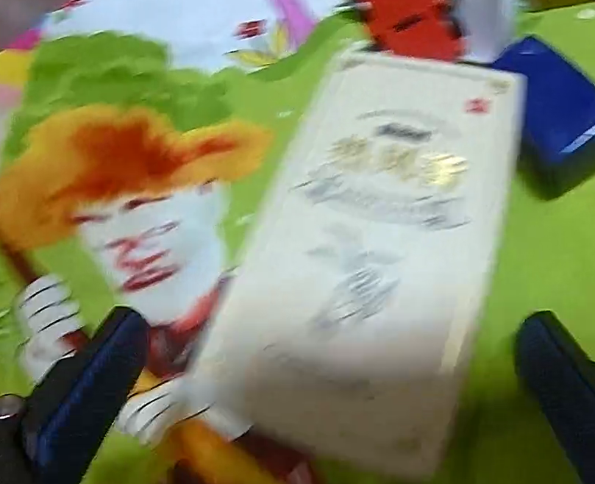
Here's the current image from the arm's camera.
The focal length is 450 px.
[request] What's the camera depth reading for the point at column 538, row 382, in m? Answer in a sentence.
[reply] The estimated depth of the point at column 538, row 382 from the camera is 0.09 m.
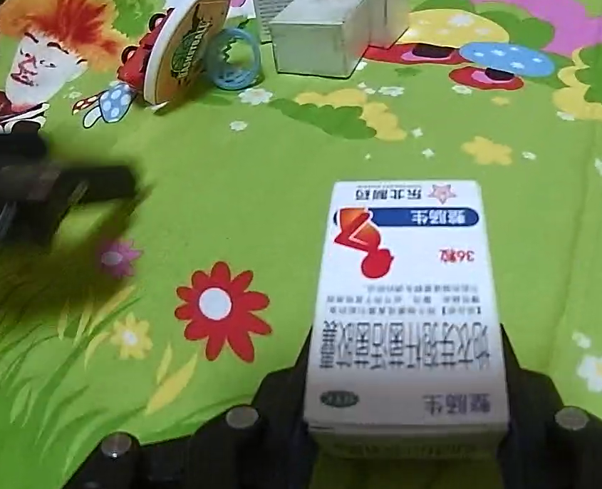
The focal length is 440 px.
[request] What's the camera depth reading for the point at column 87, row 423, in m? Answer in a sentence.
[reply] The estimated depth of the point at column 87, row 423 from the camera is 0.13 m.
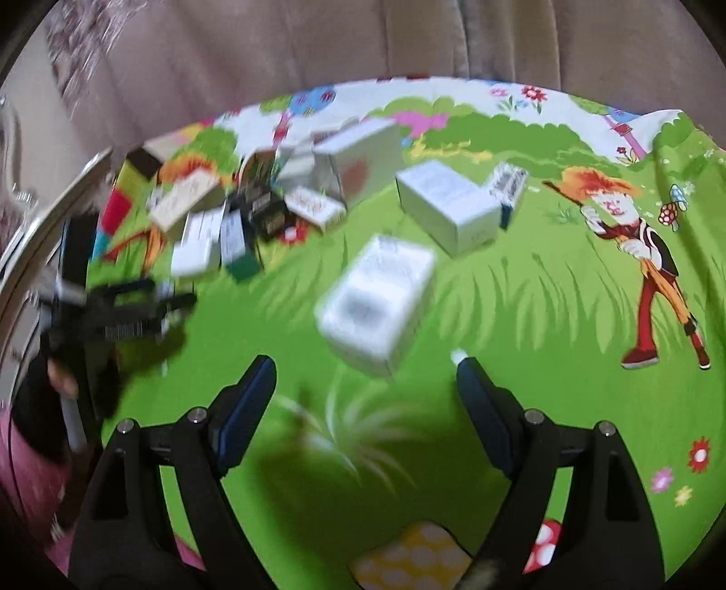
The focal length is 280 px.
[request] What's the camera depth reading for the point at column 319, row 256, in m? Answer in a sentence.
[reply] The estimated depth of the point at column 319, row 256 from the camera is 0.23 m.
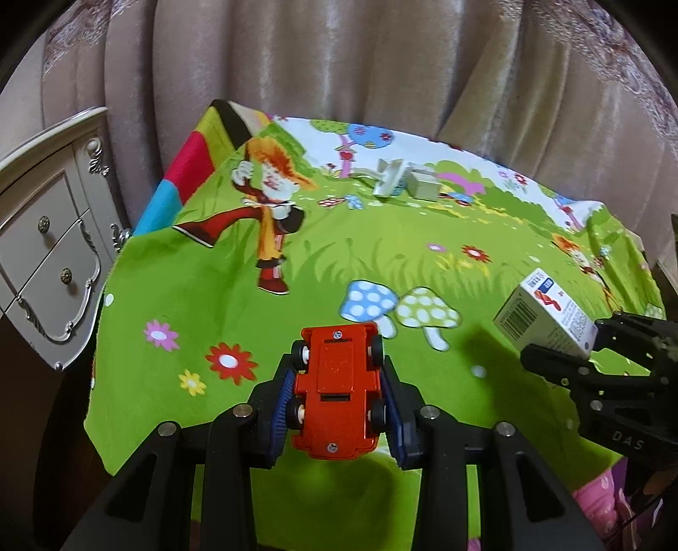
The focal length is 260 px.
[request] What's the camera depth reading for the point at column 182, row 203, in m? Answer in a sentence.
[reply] The estimated depth of the point at column 182, row 203 from the camera is 0.20 m.
